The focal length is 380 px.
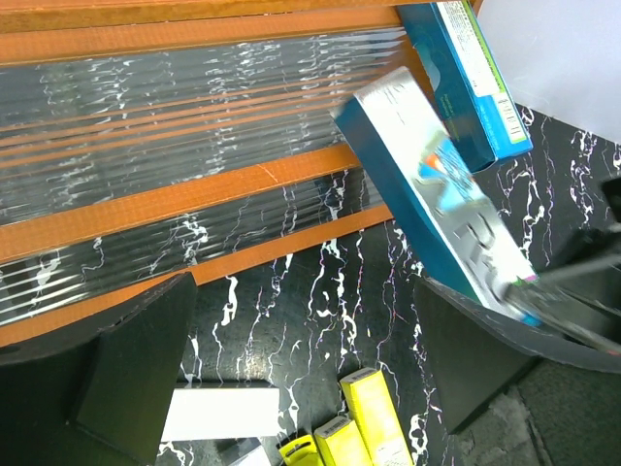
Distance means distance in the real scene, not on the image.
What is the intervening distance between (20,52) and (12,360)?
0.895ft

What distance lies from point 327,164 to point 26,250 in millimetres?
212

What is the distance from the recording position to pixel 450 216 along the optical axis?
0.818 ft

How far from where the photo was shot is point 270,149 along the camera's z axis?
18.21 inches

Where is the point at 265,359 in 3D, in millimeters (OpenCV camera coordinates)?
(-50, 134, 410)

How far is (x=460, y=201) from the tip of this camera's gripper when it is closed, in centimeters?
15.1

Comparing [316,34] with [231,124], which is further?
[231,124]

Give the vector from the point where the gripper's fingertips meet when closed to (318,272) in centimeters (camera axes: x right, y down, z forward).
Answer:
(1.0, 2.3, 30.4)

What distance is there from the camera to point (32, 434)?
0.063 metres

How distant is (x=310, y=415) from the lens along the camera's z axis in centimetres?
41.2

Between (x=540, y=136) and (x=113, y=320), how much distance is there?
0.728 meters

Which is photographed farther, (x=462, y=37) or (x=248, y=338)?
(x=248, y=338)

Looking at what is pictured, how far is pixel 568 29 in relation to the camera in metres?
0.492

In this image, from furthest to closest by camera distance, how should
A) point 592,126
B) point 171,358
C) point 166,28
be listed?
point 592,126 → point 166,28 → point 171,358

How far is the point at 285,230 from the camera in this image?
1.471ft

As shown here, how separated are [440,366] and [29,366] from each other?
0.356ft

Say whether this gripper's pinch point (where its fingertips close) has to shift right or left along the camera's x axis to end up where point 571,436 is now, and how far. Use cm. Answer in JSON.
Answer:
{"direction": "right", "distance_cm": 4.6}

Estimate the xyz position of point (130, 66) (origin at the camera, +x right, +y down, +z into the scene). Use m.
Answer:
(-0.208, -0.195, 0.429)

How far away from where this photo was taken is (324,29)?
0.333 metres

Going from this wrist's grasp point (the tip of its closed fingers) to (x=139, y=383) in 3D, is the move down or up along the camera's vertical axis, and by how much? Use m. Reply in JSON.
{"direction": "down", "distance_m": 0.020}

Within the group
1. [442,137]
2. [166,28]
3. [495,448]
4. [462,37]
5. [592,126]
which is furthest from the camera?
[592,126]

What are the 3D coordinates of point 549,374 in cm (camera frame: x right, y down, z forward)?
(4.3, 2.5, 6.8)

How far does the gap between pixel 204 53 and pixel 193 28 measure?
18.8 centimetres

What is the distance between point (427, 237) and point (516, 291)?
2.73 inches

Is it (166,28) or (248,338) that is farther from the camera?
(248,338)

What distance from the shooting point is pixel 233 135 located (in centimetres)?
45.1

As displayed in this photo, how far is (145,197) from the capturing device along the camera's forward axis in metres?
0.257
